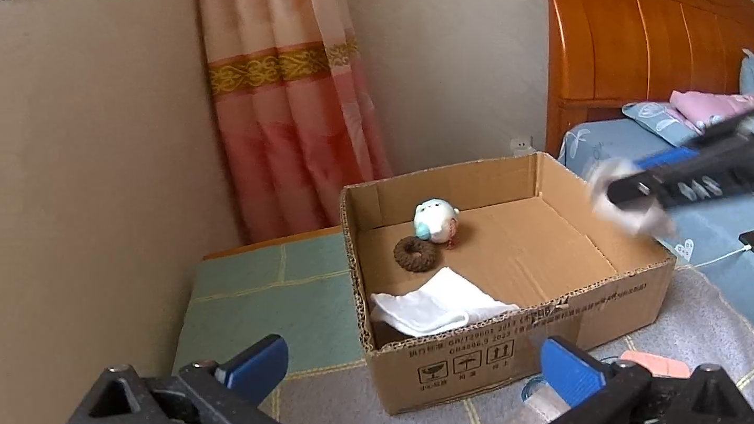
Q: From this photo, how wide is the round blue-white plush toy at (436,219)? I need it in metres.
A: ~0.045 metres
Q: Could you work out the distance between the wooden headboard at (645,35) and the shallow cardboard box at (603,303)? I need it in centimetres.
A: ~123.8 centimetres
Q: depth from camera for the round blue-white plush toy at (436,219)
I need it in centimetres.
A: ~39.4 centimetres
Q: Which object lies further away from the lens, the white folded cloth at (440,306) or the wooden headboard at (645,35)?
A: The wooden headboard
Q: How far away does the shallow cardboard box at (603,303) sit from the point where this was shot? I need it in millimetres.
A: ~263 millimetres
